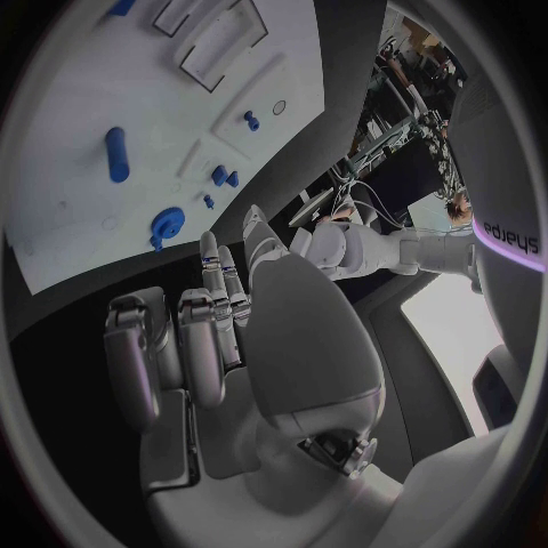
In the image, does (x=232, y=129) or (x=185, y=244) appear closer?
(x=232, y=129)

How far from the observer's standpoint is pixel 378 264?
0.34m

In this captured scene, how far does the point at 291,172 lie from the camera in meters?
0.43

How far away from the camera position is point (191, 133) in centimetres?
13.1

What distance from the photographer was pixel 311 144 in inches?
13.17

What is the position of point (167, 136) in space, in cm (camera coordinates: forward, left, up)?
(11.4, 10.7, 11.5)

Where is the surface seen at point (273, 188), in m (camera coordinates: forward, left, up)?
(0.457, -0.010, 0.215)

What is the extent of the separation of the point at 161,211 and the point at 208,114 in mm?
139

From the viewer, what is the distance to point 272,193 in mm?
482

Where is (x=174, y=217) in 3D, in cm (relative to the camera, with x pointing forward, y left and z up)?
(21.3, 15.5, 7.3)

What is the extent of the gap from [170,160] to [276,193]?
1.340ft

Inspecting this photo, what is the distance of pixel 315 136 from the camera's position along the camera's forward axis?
0.31m

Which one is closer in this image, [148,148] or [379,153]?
[148,148]

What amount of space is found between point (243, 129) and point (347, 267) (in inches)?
11.88

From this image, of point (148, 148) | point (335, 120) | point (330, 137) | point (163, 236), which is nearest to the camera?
point (148, 148)

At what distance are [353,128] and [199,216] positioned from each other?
503 mm

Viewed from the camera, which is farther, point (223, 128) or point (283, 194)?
point (283, 194)

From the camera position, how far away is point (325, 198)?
1705 mm

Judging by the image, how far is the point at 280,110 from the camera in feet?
0.57

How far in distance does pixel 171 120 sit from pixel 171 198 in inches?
4.18

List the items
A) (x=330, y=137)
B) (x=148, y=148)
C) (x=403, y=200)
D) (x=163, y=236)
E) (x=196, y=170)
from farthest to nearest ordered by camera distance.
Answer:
(x=403, y=200) > (x=330, y=137) > (x=163, y=236) > (x=196, y=170) > (x=148, y=148)

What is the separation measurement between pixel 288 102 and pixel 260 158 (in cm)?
10.6

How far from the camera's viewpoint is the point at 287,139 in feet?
0.85
